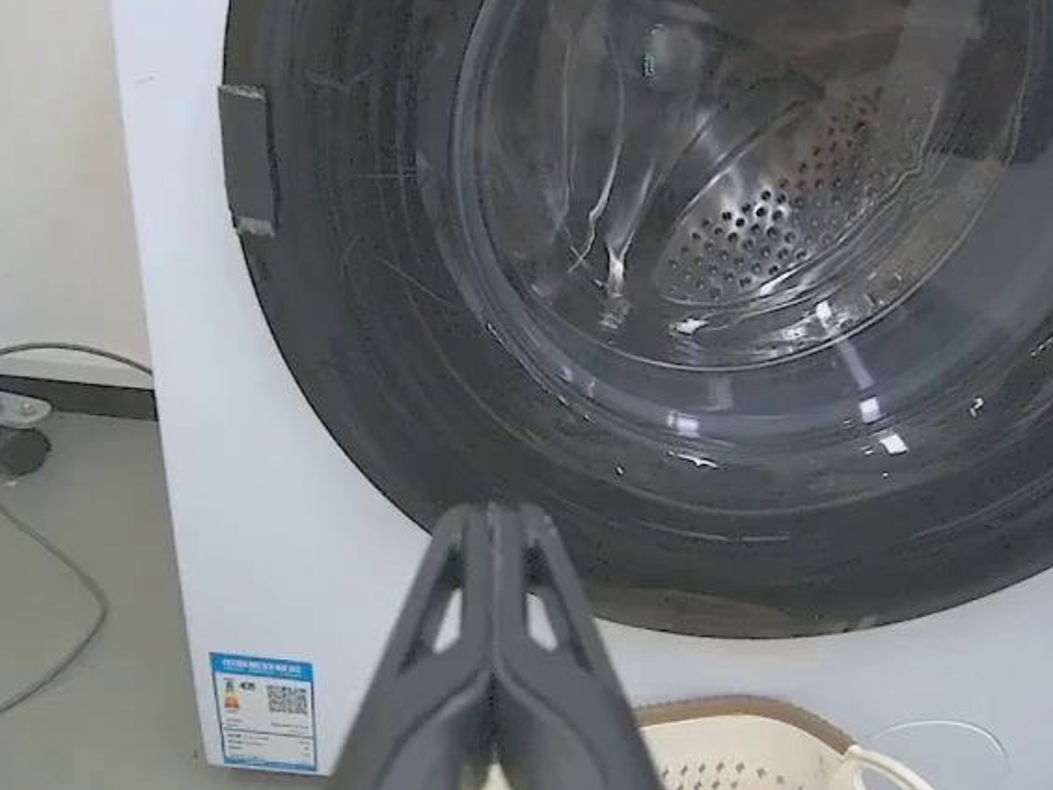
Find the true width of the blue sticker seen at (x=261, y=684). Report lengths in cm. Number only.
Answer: 7
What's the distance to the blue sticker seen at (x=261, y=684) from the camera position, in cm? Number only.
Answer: 61
